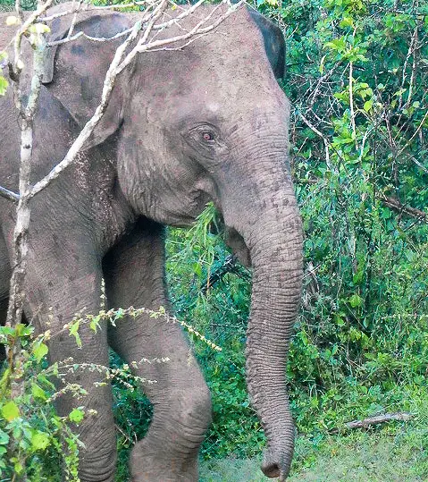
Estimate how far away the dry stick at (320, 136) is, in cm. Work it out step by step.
Edges: (299, 111), (330, 169)
Actual size ≈ 39.8 cm
Size in pixels = √((330 − 299)² + (169 − 111)²) = 66 px
Focal length ≈ 2080 px
Distance = focal length × actual size ÷ size in pixels = 2080 × 39.8 ÷ 66 = 1254.3 cm
